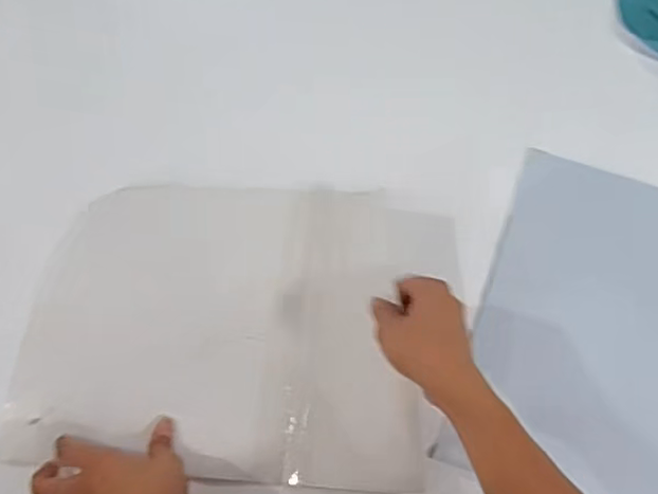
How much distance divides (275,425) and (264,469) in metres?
0.040

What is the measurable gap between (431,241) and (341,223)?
0.092 meters

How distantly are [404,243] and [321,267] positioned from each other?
8.7cm

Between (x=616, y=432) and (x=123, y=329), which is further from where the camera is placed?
(x=123, y=329)

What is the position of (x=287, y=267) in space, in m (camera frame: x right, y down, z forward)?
(-0.038, 0.023, 0.668)

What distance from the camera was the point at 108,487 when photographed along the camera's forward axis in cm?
52.6

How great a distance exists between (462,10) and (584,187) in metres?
0.308

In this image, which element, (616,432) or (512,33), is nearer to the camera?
(616,432)

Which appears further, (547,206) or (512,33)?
(512,33)

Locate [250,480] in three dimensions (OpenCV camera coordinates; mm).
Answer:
(-69, 213, 599)

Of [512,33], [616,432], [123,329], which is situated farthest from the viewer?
[512,33]

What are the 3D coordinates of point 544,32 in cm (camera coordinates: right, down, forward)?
(26.3, -25.6, 80.2)

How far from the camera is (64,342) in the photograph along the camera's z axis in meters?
0.663

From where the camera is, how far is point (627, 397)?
60.6 cm

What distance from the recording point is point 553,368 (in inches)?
24.40

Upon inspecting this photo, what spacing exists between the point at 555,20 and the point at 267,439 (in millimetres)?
589

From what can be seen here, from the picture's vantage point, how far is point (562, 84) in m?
0.784

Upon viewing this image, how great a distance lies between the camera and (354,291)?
650 mm

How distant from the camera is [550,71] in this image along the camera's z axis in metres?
0.792

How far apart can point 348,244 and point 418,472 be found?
233 millimetres

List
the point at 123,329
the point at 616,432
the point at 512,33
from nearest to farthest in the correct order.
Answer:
the point at 616,432 < the point at 123,329 < the point at 512,33

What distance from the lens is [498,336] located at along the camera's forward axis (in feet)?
2.071

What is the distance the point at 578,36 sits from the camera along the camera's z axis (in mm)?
786
